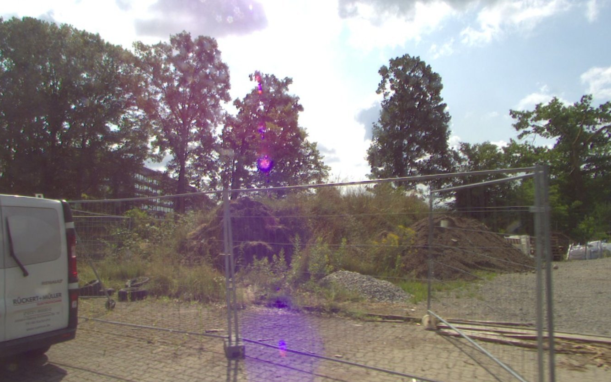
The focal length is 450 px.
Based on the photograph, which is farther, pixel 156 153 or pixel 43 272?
pixel 156 153

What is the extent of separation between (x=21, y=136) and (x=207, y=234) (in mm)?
49764

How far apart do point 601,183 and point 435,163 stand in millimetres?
17329

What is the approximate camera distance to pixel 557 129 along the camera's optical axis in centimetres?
5884

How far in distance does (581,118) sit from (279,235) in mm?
58785

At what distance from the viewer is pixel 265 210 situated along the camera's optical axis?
1393 cm

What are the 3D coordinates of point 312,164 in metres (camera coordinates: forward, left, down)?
(53.96, -0.72, -3.04)

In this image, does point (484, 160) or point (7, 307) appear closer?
point (7, 307)

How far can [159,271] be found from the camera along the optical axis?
10.2 meters

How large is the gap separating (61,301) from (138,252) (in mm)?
8391

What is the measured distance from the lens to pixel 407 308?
8.31m

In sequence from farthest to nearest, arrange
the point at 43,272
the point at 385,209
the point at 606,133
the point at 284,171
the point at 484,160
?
the point at 606,133
the point at 284,171
the point at 484,160
the point at 385,209
the point at 43,272

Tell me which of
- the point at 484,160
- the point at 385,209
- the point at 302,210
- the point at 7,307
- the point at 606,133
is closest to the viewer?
the point at 7,307

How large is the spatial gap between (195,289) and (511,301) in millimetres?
6769

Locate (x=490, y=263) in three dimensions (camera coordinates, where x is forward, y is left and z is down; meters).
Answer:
(15.88, -6.32, 2.40)

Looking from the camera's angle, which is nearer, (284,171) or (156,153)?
(284,171)

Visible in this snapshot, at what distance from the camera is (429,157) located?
2186 inches

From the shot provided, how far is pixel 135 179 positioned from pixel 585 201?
5274cm

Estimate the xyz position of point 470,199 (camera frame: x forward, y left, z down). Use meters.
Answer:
(49.96, -17.64, 0.92)

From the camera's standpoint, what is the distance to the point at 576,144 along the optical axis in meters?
54.1

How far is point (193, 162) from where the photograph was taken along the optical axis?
58.9 metres

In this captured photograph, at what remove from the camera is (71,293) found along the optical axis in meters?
5.00

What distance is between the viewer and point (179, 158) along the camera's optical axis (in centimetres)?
5539
